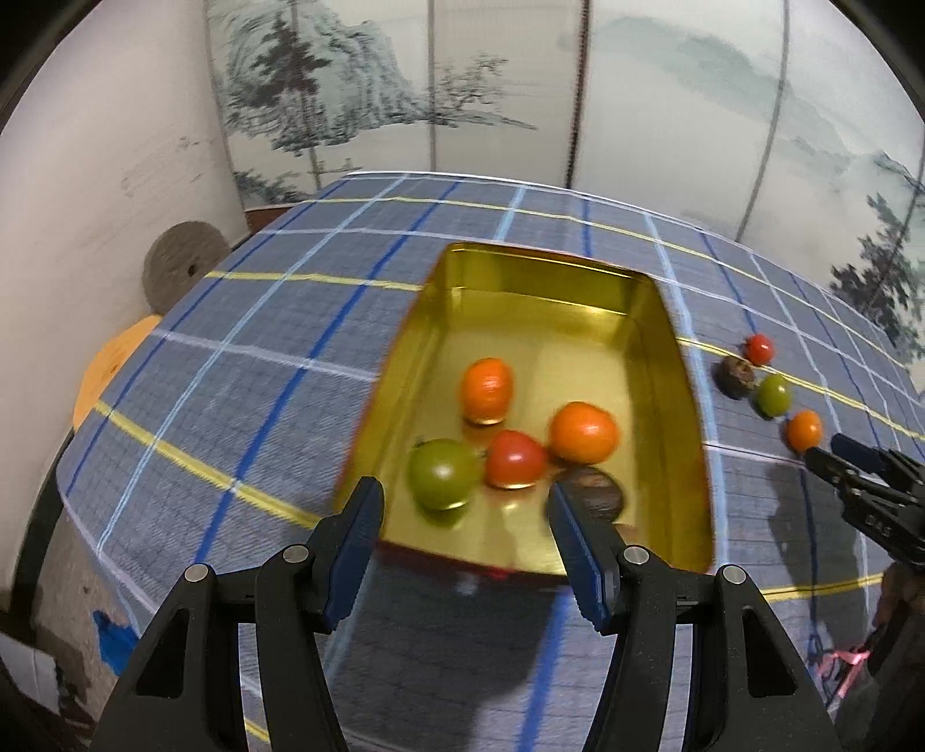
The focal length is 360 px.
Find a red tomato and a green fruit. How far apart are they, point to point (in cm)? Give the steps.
Red tomato: at (515, 460), depth ≈ 17.7 cm
Green fruit: at (444, 468), depth ≈ 16.8 cm
Gap across the image ≈ 3.5 cm
Depth gap = 17.7 - 16.8 = 0.9 cm
Total distance = √(gap across the image² + depth gap²) = √(3.5² + 0.9²) = 3.6 cm
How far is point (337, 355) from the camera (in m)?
0.260
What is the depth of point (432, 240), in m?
0.374
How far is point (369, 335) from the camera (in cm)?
27.4
